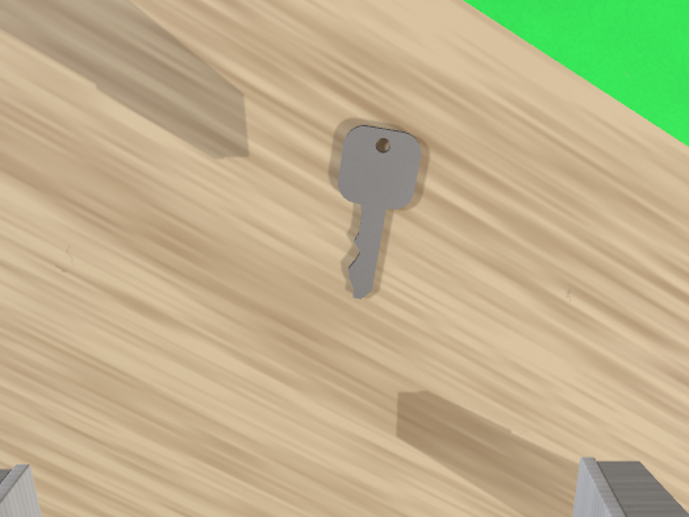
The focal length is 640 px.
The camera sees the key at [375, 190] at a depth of 17.6 cm.
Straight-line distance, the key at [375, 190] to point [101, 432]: 11.8 cm.
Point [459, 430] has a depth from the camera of 20.1 cm.
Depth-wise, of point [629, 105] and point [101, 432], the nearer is point [629, 105].
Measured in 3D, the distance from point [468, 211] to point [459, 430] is 7.1 cm.
